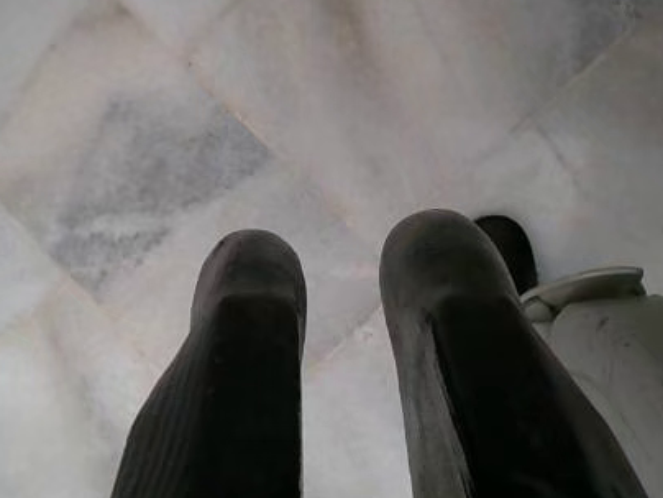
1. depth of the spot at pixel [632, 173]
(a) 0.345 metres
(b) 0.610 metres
(b)
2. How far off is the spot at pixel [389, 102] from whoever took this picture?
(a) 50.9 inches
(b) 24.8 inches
(b)
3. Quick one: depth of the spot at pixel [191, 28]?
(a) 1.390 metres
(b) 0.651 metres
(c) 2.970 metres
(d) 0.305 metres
(b)
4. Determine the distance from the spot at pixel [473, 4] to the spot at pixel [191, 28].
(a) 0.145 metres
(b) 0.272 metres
(b)
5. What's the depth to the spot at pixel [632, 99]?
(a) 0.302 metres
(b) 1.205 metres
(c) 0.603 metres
(c)
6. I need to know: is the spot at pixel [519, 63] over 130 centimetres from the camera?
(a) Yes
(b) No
(b)
